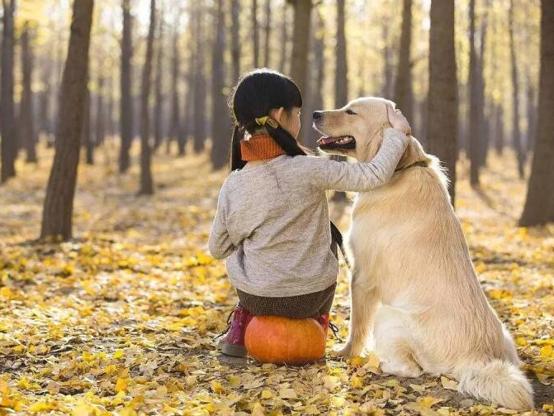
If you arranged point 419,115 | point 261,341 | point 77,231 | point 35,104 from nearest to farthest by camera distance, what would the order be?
point 261,341 → point 77,231 → point 419,115 → point 35,104

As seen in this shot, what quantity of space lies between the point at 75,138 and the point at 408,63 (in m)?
6.51

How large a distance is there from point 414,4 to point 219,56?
22.2ft

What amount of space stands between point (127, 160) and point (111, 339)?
17239 millimetres

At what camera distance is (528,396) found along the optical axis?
12.2ft

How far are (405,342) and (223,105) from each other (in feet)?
62.6

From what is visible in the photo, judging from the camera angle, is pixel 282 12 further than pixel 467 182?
Yes

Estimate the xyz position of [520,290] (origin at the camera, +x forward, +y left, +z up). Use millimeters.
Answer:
(7282, -2535, -860)

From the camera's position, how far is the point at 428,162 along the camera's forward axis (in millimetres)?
4590

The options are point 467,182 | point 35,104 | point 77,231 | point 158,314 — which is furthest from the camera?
point 35,104

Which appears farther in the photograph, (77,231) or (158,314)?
(77,231)

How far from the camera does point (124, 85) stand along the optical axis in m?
20.7

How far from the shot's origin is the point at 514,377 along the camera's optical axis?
384 cm

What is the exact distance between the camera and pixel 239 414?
3.63 m

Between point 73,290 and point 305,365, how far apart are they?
131 inches

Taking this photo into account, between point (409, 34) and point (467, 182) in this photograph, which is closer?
point (409, 34)

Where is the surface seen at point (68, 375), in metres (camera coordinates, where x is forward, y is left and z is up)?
(4.31, 1.32, -1.05)

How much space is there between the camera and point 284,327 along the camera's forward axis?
4.46 m

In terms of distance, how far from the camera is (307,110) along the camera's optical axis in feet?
74.4

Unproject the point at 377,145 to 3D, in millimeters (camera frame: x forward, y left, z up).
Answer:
(4611, -667, 410)

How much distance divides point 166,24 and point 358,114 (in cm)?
2412

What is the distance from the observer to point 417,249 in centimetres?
431

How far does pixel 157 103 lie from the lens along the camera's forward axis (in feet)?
98.3
